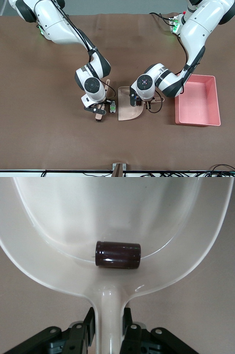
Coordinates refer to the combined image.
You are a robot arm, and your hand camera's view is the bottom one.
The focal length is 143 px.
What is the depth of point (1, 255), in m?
0.19
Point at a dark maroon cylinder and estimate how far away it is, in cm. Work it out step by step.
Location: (118, 254)
Edges: (95, 254), (140, 256)
Size in the image = √((140 - 95)² + (256 - 254)²) = 45 px
True size ≈ 5.1 cm
Distance from the camera = focal length × true size / size in the image = 143 × 5.1 / 45 = 16.2 cm
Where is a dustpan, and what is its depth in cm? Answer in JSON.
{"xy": [44, 262], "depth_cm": 15.6}
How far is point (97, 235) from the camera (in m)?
0.18
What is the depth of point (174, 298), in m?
0.21
